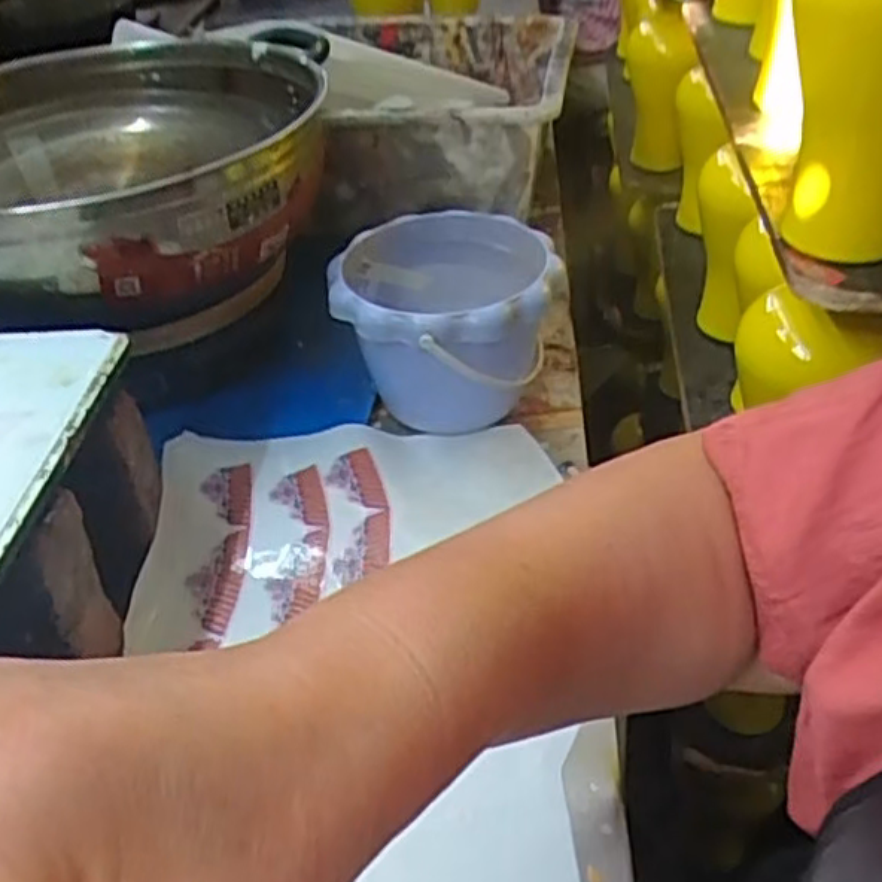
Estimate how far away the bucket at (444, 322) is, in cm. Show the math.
Endpoints: (327, 278), (562, 278)
True span ≈ 17.1 cm
Apparent span = 562 − 327 = 235 px
Focal length ≈ 930 px
Depth = focal length × true span ÷ apparent span = 930 × 17.1 ÷ 235 = 67.7 cm
